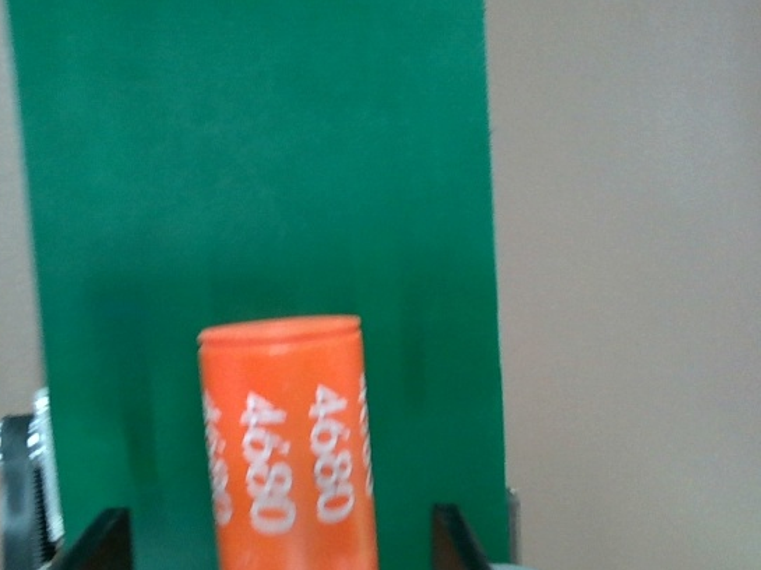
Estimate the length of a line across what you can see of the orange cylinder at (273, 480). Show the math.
Actual size ≈ 4.3 cm
Endpoints: (212, 486), (370, 472)
Size in the image = sqrt((370 - 212)^2 + (486 - 472)^2) = 159 px
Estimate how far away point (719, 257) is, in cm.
28.9
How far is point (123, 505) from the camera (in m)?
0.17
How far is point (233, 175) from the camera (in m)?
0.17
